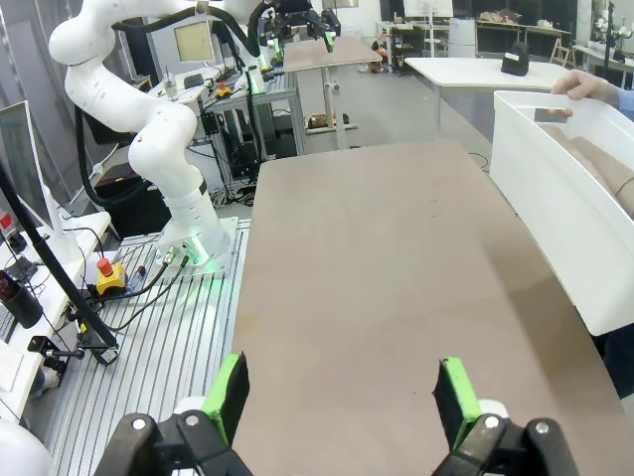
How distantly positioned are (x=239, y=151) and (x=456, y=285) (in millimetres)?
2362

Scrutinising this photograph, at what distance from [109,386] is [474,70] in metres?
2.07

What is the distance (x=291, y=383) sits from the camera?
19.28 inches

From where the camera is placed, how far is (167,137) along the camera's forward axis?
69.4 centimetres

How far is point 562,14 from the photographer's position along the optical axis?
4327 millimetres

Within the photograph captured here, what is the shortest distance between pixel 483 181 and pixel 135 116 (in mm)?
843

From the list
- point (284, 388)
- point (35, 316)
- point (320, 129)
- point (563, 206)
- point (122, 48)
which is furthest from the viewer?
point (122, 48)

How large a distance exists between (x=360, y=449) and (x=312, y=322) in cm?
22.7

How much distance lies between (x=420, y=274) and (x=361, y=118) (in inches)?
127.50

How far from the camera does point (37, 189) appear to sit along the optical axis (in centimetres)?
71.9

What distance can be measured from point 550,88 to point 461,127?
5.659 ft

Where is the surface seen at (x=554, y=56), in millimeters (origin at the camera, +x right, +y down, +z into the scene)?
(4361, -3392, 4870)

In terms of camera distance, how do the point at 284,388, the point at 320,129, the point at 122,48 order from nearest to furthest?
the point at 284,388
the point at 320,129
the point at 122,48

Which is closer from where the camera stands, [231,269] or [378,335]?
[378,335]

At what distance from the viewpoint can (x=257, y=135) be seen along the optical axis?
235.6 cm

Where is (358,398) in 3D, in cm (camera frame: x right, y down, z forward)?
(5.8, 22.2, 45.6)

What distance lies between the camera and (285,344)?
54.4 centimetres

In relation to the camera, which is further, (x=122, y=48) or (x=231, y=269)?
(x=122, y=48)

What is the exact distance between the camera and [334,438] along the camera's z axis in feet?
1.36

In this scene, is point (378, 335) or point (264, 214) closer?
point (378, 335)

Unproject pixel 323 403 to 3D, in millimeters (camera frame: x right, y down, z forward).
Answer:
(9, 230, 457)

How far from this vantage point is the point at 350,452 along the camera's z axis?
39.6 centimetres

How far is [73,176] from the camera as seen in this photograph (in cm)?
344.1
